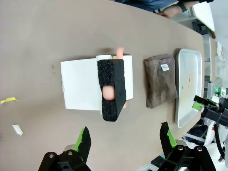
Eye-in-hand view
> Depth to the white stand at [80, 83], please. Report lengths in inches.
It's roughly 9.9 in from the lens.
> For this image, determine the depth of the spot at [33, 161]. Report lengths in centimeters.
The depth is 23.4 cm.
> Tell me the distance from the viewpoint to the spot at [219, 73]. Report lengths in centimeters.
Depth: 147.5 cm.
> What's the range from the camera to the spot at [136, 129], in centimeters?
40.6 cm, roughly.
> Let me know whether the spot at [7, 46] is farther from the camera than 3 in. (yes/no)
yes
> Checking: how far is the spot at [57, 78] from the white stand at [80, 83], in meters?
~0.054 m
